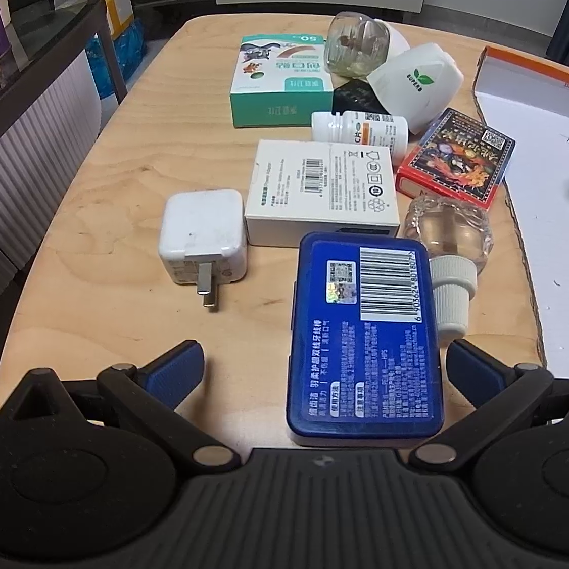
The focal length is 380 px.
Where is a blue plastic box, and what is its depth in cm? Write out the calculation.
Pixel: (366, 358)
Opposite edges: (292, 338), (436, 338)
Apparent size = 436 - 292 = 144 px
Real size ~ 5.5 cm
Distance from the camera = focal length * real size / apparent size = 380 * 5.5 / 144 = 14.5 cm
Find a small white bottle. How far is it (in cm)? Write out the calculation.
Pixel: (351, 127)
Opposite edges: (312, 127), (407, 142)
Apparent size = sqrt((407 - 312)**2 + (142 - 127)**2) = 96 px
Real size ~ 5.7 cm
Distance from the camera = focal length * real size / apparent size = 380 * 5.7 / 96 = 22.6 cm
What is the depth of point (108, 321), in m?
0.17
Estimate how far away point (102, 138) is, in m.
0.24
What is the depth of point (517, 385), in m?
0.08
